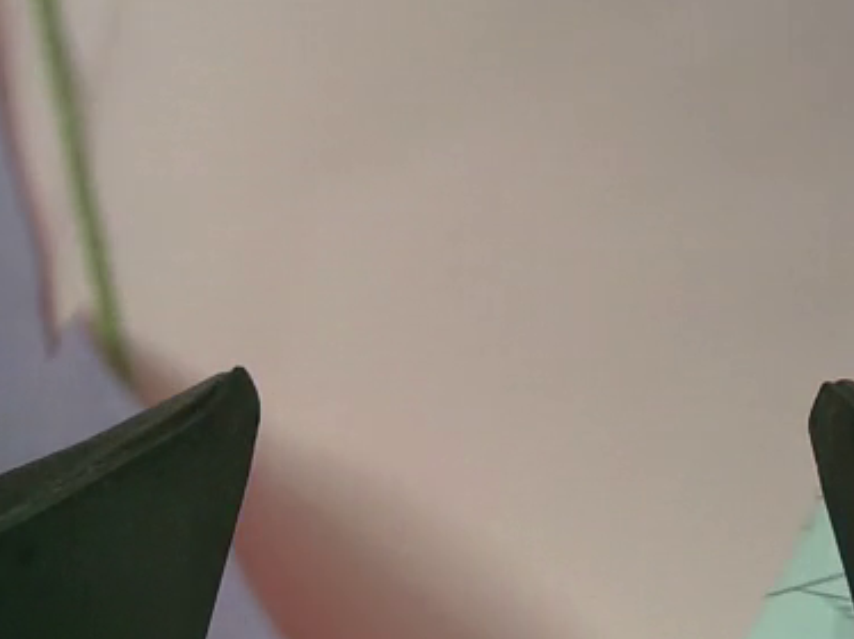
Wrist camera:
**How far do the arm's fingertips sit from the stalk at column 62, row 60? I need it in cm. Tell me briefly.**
Around 23.9 cm to the stalk at column 62, row 60.

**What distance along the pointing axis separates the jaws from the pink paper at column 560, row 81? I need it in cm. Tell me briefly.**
11.0 cm more.

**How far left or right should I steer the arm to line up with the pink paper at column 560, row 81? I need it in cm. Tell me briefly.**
0.6 cm right, more or less.

